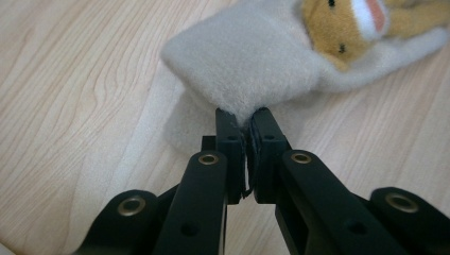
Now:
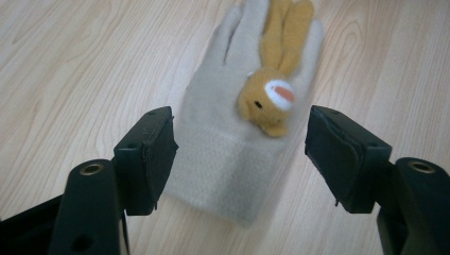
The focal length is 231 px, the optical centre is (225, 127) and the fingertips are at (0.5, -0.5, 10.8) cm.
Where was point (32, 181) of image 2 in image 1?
[11, 123]
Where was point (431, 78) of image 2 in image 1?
out of view
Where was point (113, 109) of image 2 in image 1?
[120, 49]
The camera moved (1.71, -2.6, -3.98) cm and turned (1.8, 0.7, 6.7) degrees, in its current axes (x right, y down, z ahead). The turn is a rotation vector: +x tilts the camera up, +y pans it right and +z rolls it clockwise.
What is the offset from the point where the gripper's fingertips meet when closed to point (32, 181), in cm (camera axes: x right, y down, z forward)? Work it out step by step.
Match in image 1: (11, 123)
Lens distortion: small
Corrected for the turn = (11, 123) rotated by (-1.8, -0.7, -6.7) degrees = (7, 156)
Disparity in x = 7 - 32 = -25 px
Pixels from centre = 7 - 225 = -218 px
Depth = (focal length * move right - pixels from centre * move ahead) / disparity = (231 * 1.71 - (-218) * (-3.98)) / (-25) = (395.01 - 867.64) / (-25) = -472.63 / (-25) = 18.9 cm
Right of the camera ≈ -16.0 cm
Down from the camera ≈ 4.4 cm
Offset = (right, down, depth) - fingertips = (-16.0, 4.4, 18.9) - (0.5, -0.5, 10.8) = (-16.5, 4.9, 8.1) cm
Is that point where the fingertips would close? no
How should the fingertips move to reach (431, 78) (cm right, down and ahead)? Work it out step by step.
Match in image 1: out of view, so can't triangulate
Depth ≈ 20.4 cm
Right of the camera ≈ 18.4 cm
Down from the camera ≈ -4.4 cm
Offset = (right, down, depth) - fingertips = (18.4, -4.4, 20.4) - (0.5, -0.5, 10.8) = (17.9, -3.9, 9.6) cm
Is that point where the fingertips would close? no
